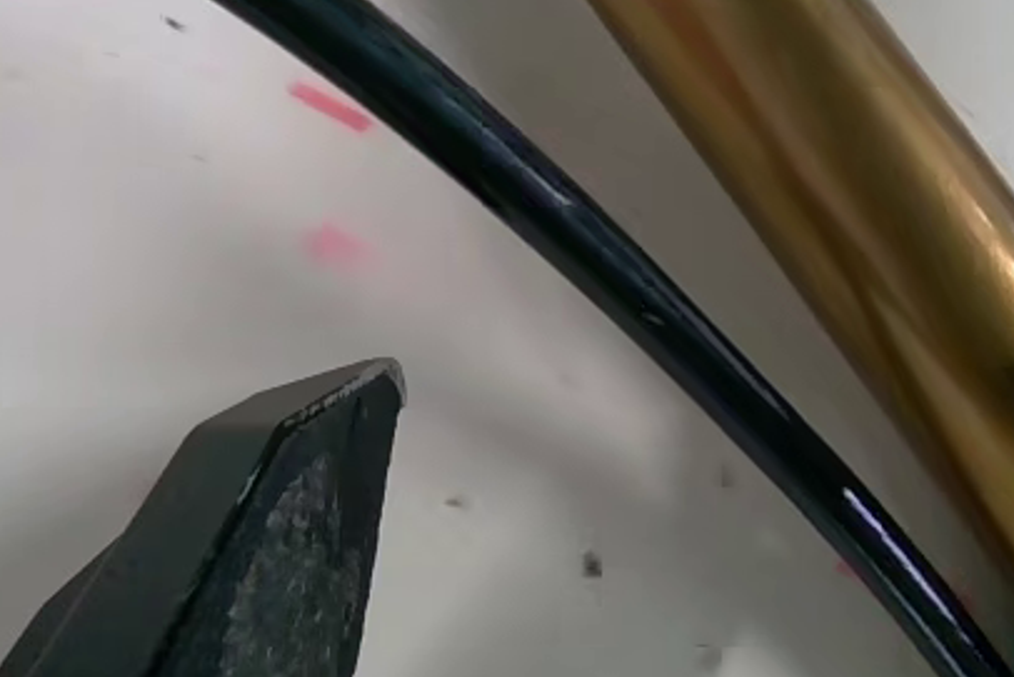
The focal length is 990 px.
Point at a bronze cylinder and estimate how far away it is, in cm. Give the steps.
Pixel: (877, 201)
Edge pixels: (757, 228), (938, 94)
Apparent size = sqrt((938 - 757)^2 + (228 - 94)^2) = 225 px
True size: about 2.6 cm
Distance from the camera = focal length * true size / apparent size = 990 * 2.6 / 225 = 11.4 cm
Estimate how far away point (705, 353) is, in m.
0.095
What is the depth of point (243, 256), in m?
0.109
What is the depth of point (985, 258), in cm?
11.0
